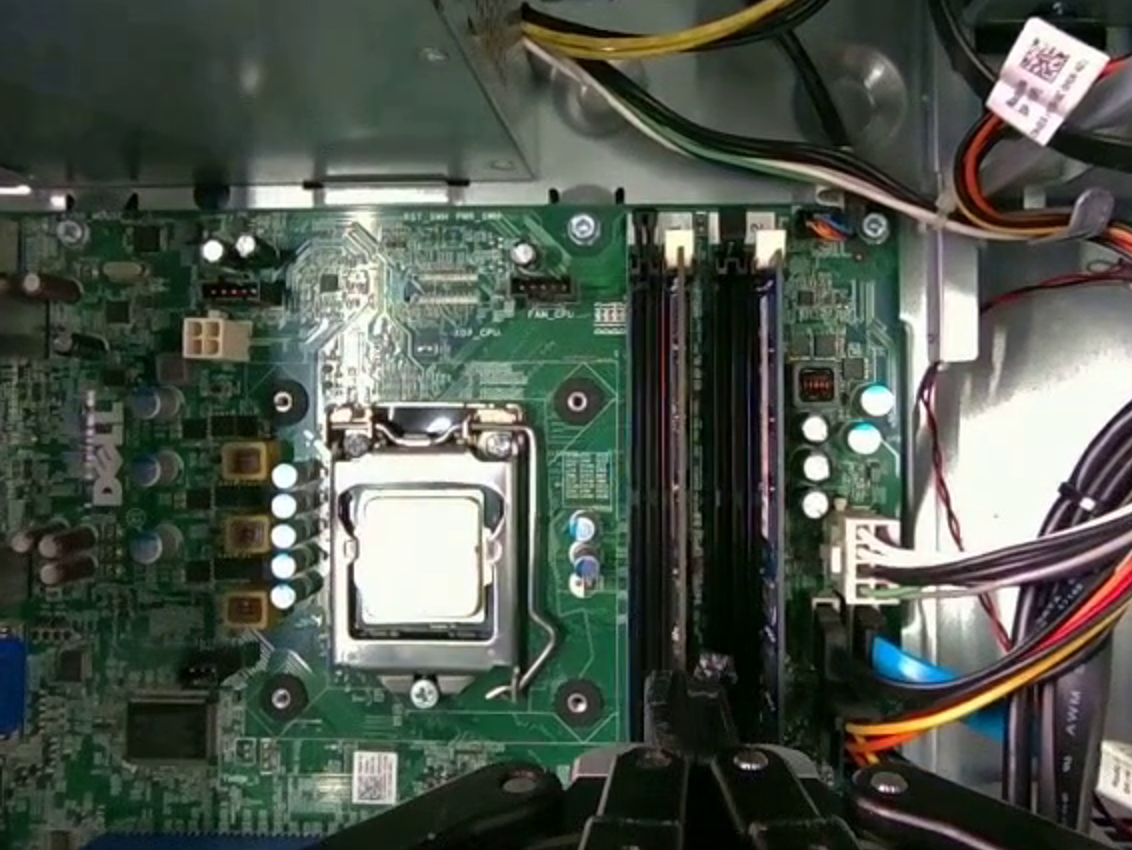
Question: In the image, to move the CPU socket to the motherboard at [403, 303], is the direction down or up?
Answer: Up

Question: Looking at the gripper camera image, is the CPU socket narrower than 0.02 m? Write 1 for yes and 0 for no.
Answer: 0

